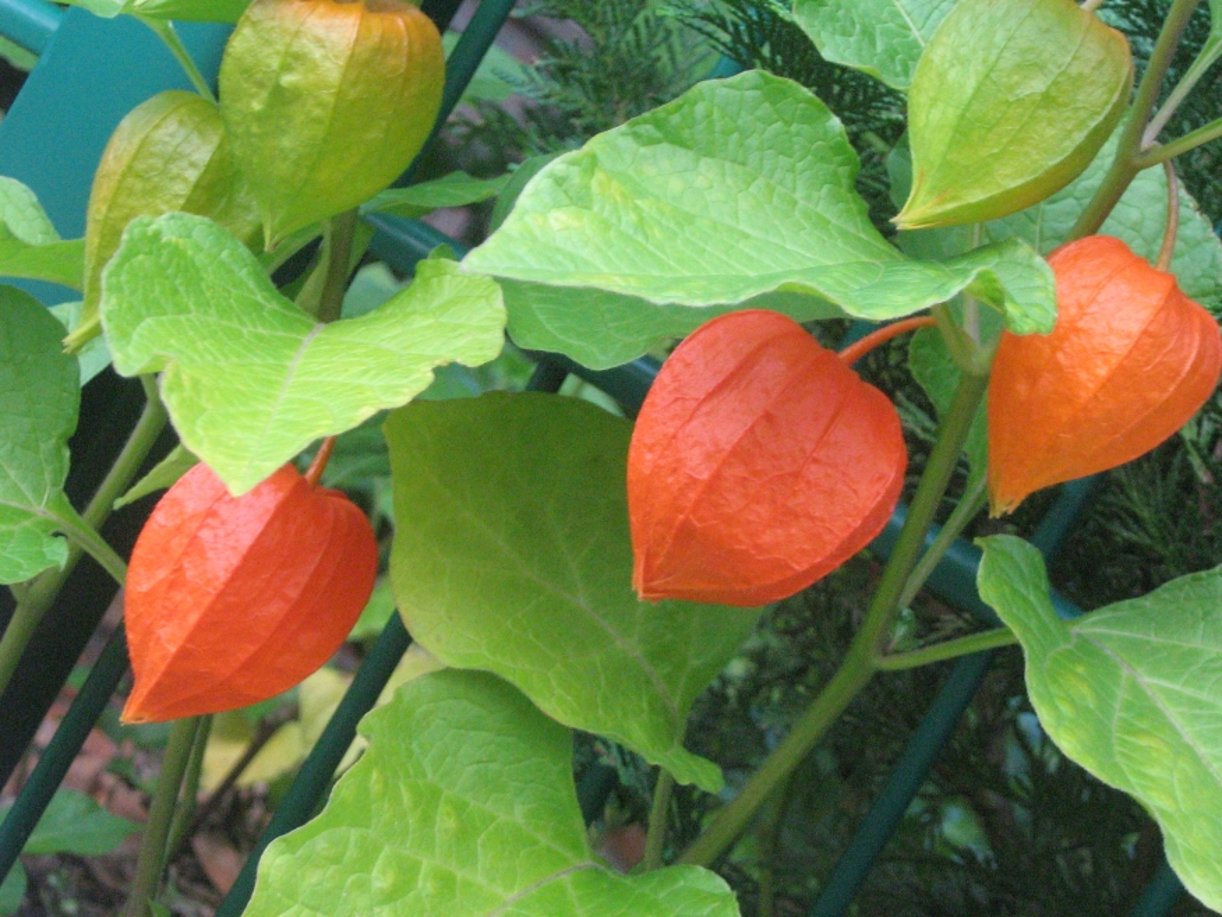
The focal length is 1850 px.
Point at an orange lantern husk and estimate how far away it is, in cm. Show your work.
Location: (756, 464)
Opposite edges: (673, 598), (829, 352)
Span in pixels = √((829 - 673)² + (598 - 352)²) = 291 px
True span ≈ 4.8 cm
Depth = focal length × true span / span in pixels = 1850 × 4.8 / 291 = 30.5 cm
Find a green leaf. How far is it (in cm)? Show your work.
Location: (727, 214)
Opposite edges: (522, 193), (1037, 260)
Span in pixels = √((1037 - 522)² + (260 - 193)²) = 519 px
True span ≈ 8.1 cm
Depth = focal length × true span / span in pixels = 1850 × 8.1 / 519 = 28.9 cm
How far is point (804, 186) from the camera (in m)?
0.310
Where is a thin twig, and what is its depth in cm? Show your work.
Location: (1169, 218)
Opposite edges: (1166, 270), (1171, 161)
Span in pixels = √((1171 - 1166)² + (270 - 161)²) = 109 px
True span ≈ 1.9 cm
Depth = focal length × true span / span in pixels = 1850 × 1.9 / 109 = 32.2 cm
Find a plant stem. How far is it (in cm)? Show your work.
Location: (864, 637)
Opposite edges: (709, 863), (985, 377)
Span in pixels = √((985 - 709)² + (863 - 377)²) = 559 px
True span ≈ 11.1 cm
Depth = focal length × true span / span in pixels = 1850 × 11.1 / 559 = 36.7 cm
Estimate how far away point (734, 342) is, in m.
0.306
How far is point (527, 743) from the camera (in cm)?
37.2
